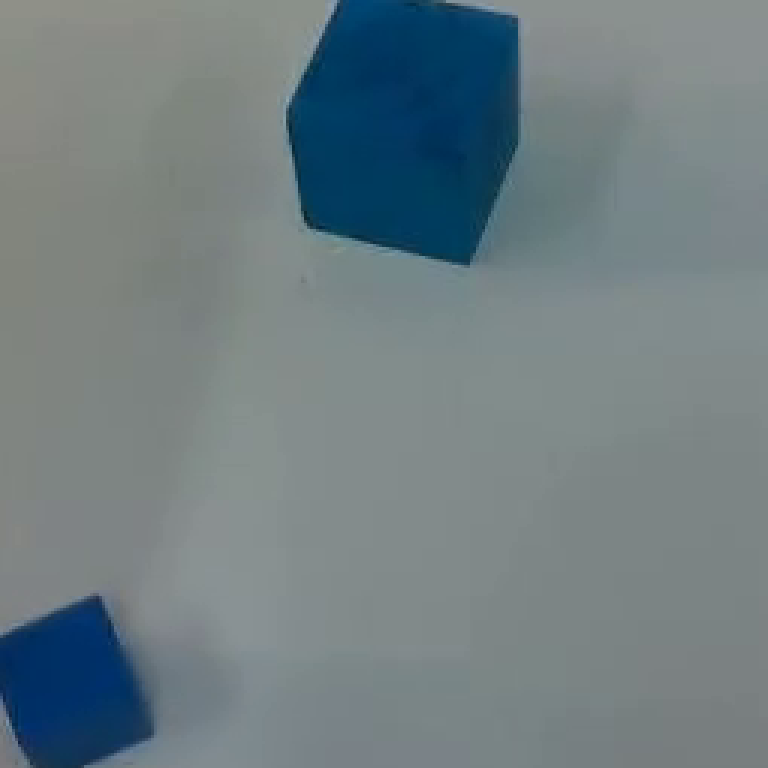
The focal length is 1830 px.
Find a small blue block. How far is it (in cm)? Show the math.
Position in the image: (408, 91)
Opposite edges: (375, 243), (433, 0)
Size in the image = sqrt((433 - 375)^2 + (243 - 0)^2) = 250 px
Real size: about 6.6 cm
Distance = focal length * real size / size in the image = 1830 * 6.6 / 250 = 48.3 cm
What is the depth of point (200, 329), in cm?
49.0
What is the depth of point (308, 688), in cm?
43.2
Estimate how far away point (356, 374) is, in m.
0.477
